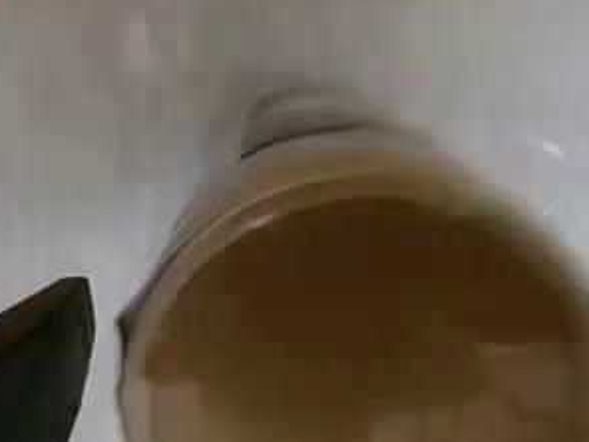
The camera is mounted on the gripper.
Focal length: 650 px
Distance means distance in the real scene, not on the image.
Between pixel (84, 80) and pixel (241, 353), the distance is 12 cm.
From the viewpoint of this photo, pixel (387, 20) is 18 cm away.
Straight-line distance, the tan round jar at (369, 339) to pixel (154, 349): 3 cm.
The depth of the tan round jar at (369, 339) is 8 cm.
